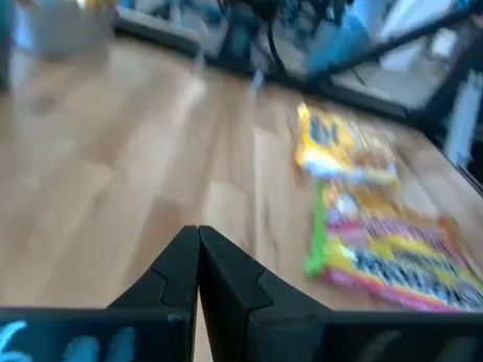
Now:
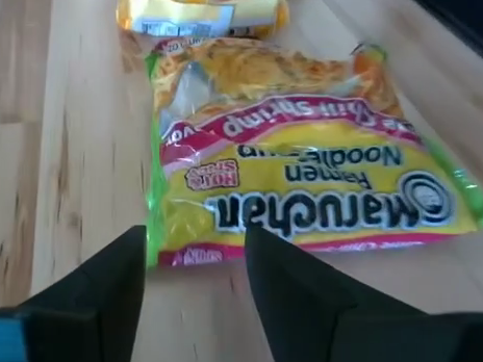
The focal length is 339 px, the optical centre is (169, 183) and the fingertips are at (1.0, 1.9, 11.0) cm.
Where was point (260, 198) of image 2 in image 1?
[379, 261]
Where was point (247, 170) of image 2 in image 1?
[373, 247]
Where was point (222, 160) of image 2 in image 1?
[361, 238]
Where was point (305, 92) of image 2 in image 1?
[407, 225]
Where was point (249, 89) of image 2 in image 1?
[377, 214]
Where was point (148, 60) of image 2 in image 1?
[317, 184]
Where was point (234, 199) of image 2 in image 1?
[365, 257]
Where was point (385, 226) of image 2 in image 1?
[445, 301]
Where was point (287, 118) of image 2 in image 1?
[397, 232]
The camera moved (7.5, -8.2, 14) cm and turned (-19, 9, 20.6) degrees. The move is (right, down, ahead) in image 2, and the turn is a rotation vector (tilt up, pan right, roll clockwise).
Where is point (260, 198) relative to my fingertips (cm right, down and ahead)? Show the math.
Same point in image 1: (379, 261)
Lens distortion: small
Corrected for the turn = (379, 261) rotated by (19, -9, -20.6) degrees = (308, 83)
Shift in y = 83 - 198 = -115 px
Pixels from centre = 83 - 183 = -100 px
Depth = (focal length * move down - pixels from centre * move ahead) / shift = (339 * (-8.2) - (-100) * 14) / (-115) = (-2779.8 - (-1400)) / (-115) = -1379.8 / (-115) = 12.0 cm
Right of the camera = (x - centre x) * depth / focal length = (260 - 169) * 12.0 / 339 = 3.2 cm
Down from the camera = (y - centre y) * depth / focal length = (198 - 183) * 12.0 / 339 = 0.5 cm
From the fingertips = (right, down, depth) - fingertips = (3.2, 0.5, 12.0) - (1.0, 1.9, 11.0) = (2.2, -1.4, 1.0) cm
Between the fingers? maybe
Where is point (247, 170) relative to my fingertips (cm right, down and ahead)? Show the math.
Same point in image 1: (373, 247)
Lens distortion: small
Corrected for the turn = (373, 247) rotated by (19, -9, -20.6) degrees = (300, 72)
Shift in y = 72 - 170 = -98 px
Pixels from centre = 72 - 183 = -111 px
Depth = (focal length * move down - pixels from centre * move ahead) / shift = (339 * (-8.2) - (-111) * 14) / (-98) = (-2779.8 - (-1554)) / (-98) = -1225.8 / (-98) = 12.5 cm
Right of the camera = (x - centre x) * depth / focal length = (247 - 169) * 12.5 / 339 = 2.9 cm
Down from the camera = (y - centre y) * depth / focal length = (170 - 183) * 12.5 / 339 = -0.5 cm
From the fingertips = (right, down, depth) - fingertips = (2.9, -0.5, 12.5) - (1.0, 1.9, 11.0) = (1.9, -2.4, 1.5) cm
Between the fingers? no
